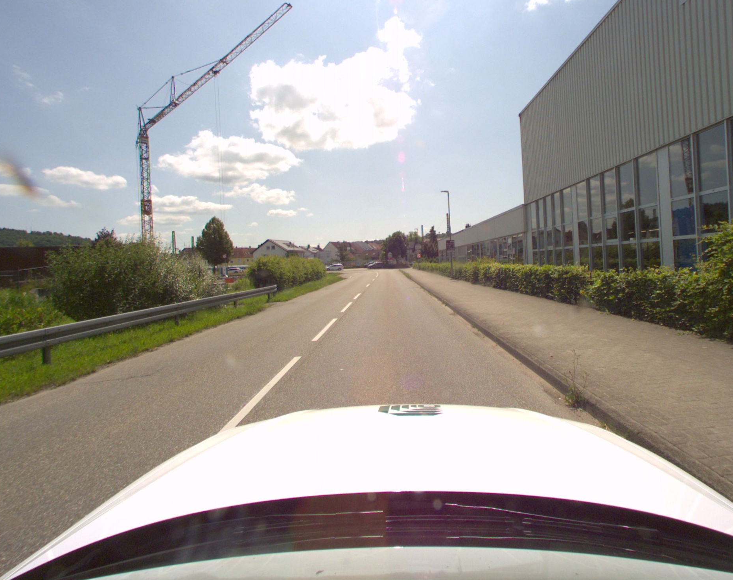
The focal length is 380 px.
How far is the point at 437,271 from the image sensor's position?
37994mm

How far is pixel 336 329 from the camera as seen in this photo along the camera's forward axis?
8.92 m

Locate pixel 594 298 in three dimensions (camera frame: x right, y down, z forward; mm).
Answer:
(5815, 223, 9186)

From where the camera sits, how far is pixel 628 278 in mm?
7274

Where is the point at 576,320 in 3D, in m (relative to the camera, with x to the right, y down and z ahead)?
(4.28, 0.62, 7.41)

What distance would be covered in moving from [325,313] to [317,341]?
4.54 m

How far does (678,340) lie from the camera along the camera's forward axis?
5.22m

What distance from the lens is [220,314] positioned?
42.6 ft

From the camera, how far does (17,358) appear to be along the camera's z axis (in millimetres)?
7759

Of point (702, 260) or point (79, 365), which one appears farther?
point (79, 365)

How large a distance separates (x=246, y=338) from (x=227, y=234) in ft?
236

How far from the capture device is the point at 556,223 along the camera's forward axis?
20.1 metres

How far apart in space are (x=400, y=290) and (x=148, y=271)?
39.3 feet

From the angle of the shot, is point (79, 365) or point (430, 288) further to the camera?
point (430, 288)

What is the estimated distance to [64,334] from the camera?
294 inches

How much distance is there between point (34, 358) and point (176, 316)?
4.91 metres

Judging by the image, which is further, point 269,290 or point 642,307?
point 269,290

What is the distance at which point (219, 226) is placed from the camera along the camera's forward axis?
73.9 metres

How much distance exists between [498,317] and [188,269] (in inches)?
392

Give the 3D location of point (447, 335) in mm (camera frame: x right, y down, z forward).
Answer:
(1723, 922, 7921)

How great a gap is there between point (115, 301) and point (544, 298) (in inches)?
464

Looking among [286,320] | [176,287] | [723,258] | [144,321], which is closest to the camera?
[723,258]

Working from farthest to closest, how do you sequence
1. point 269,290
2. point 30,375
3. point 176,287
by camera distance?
point 269,290, point 176,287, point 30,375
